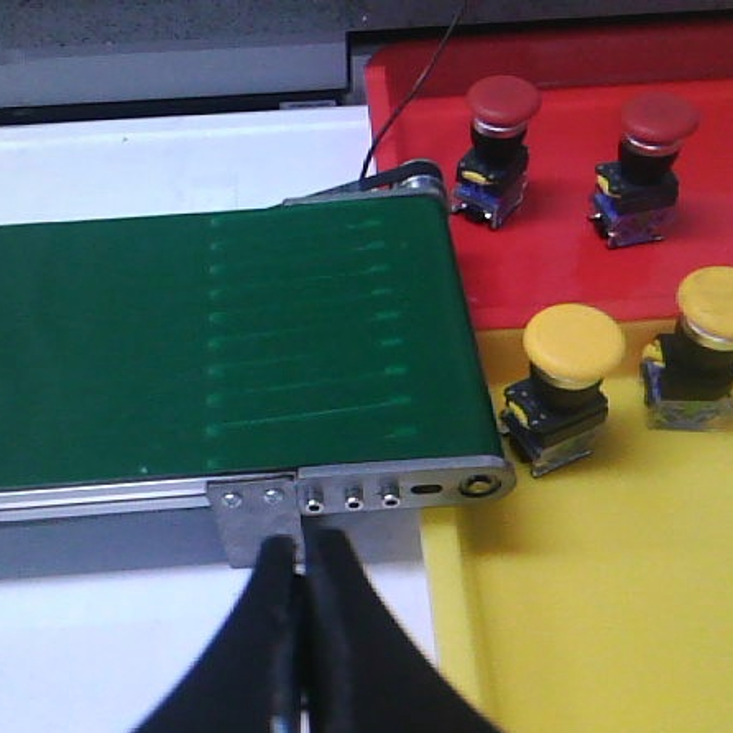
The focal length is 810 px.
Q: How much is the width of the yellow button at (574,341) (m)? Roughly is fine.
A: 0.04 m
